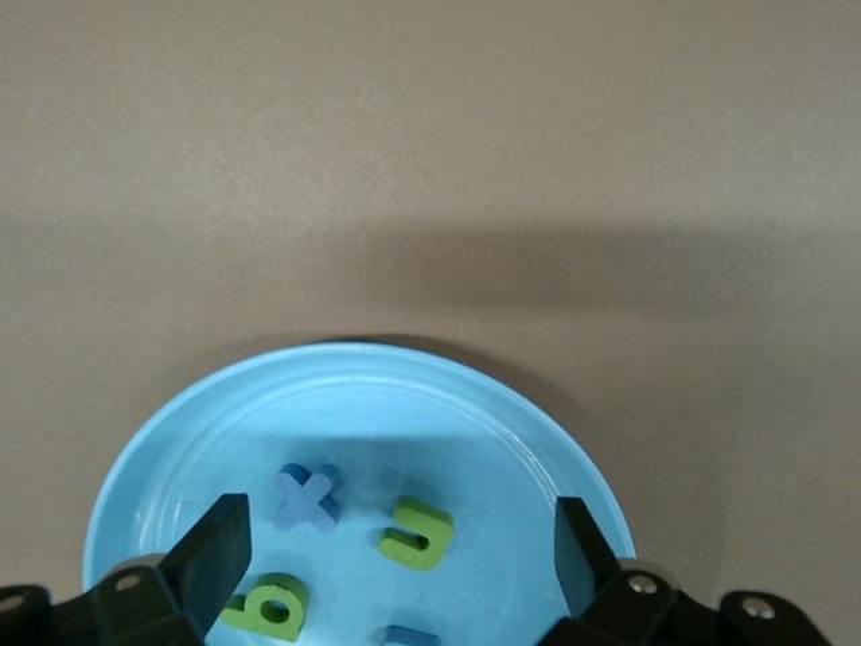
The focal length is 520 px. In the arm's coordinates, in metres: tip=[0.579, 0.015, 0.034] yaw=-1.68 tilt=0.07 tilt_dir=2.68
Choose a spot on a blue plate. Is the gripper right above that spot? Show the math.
Blue plate: at (408, 423)
Going straight down, the gripper lands at: (410, 477)
Offset right in the picture ≈ 0.001 m
Offset up in the picture ≈ 0.022 m
Picture right, in the arm's axes = (cos(yaw), sin(yaw)) = (cos(-1.68), sin(-1.68)) = (-0.109, -0.994)
Picture up, in the arm's axes = (-sin(yaw), cos(yaw)) = (0.994, -0.109)
Move = offset right * picture right + offset up * picture up = 0.001 * (-0.109, -0.994) + 0.022 * (0.994, -0.109) = (0.022, -0.003) m
New position = tip + move = (0.579, 0.015) + (0.022, -0.003) = (0.601, 0.012) m
Distance to move = sqrt(0.022^2 + (-0.003)^2) = 0.022 m
Lined up (within 0.02 m)? 0.022 >= 0.02, so no
